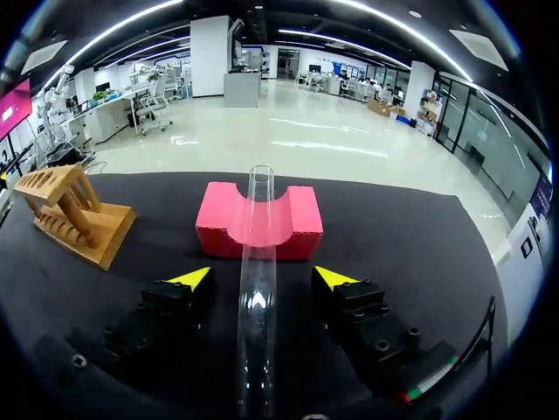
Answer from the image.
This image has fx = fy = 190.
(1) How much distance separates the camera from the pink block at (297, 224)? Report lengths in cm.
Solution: About 11.3cm
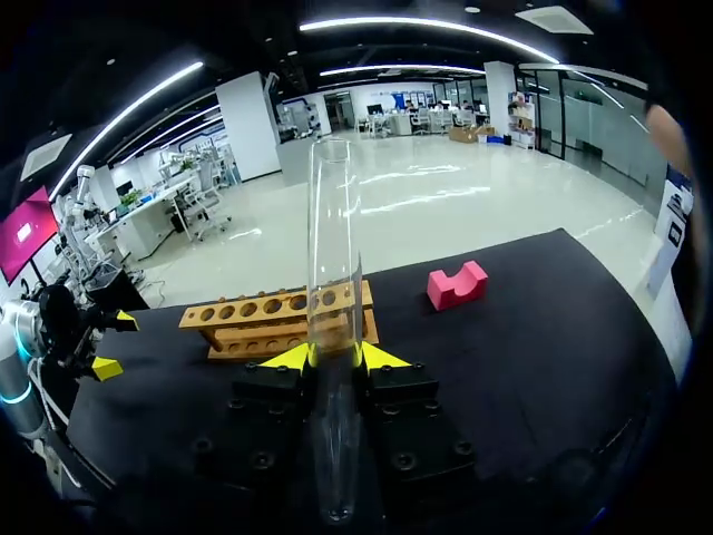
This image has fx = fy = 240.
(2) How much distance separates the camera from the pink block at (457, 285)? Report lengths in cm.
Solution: About 29.8cm
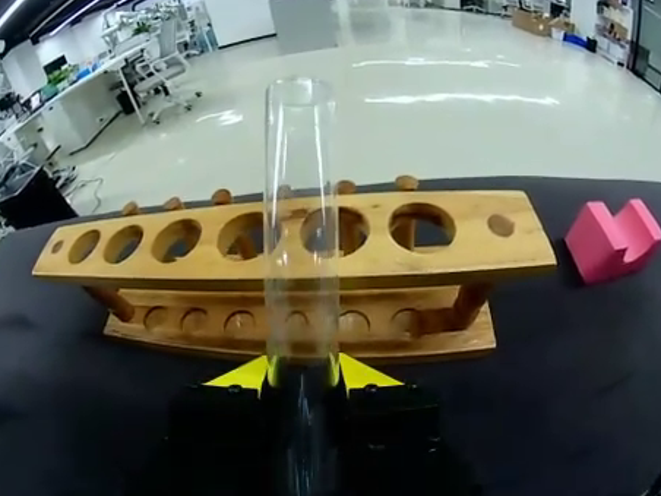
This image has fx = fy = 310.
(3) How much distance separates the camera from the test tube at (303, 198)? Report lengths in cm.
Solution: About 8.6cm
